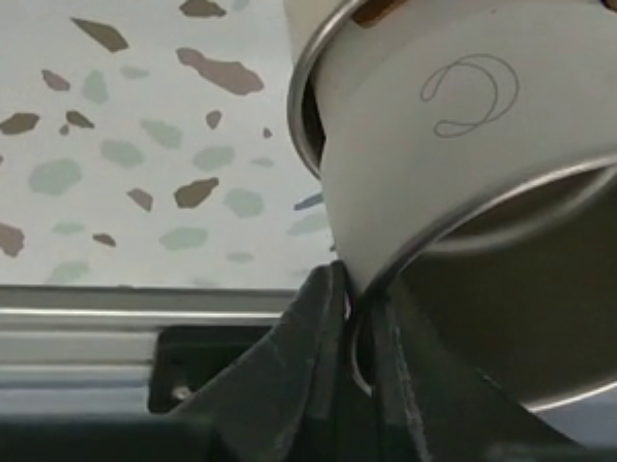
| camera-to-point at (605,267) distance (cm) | 16.7 |
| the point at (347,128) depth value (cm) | 14.2 |
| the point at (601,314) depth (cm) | 16.5 |
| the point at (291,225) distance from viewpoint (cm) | 33.3 |
